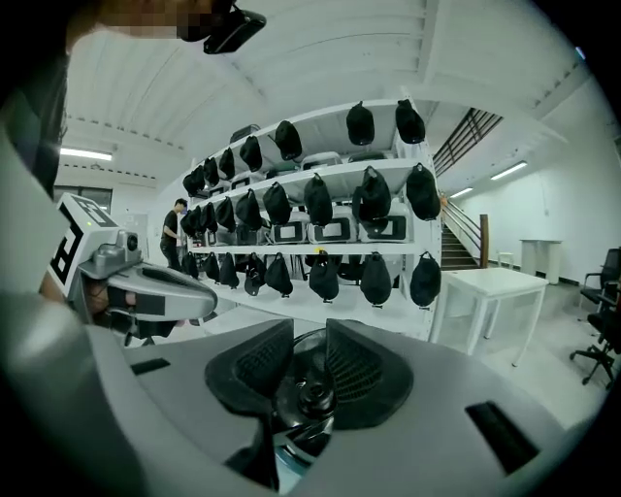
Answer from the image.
i need the depth for the spot at pixel (323, 291)
A: 476 mm
B: 1101 mm
C: 724 mm
=> C
how far away is the spot at pixel (389, 291) from the camera in this shot
A: 591 mm
B: 944 mm
=> A
which is nearer, the spot at pixel (277, 287) or the spot at pixel (397, 192)
A: the spot at pixel (277, 287)
B: the spot at pixel (397, 192)
=> A
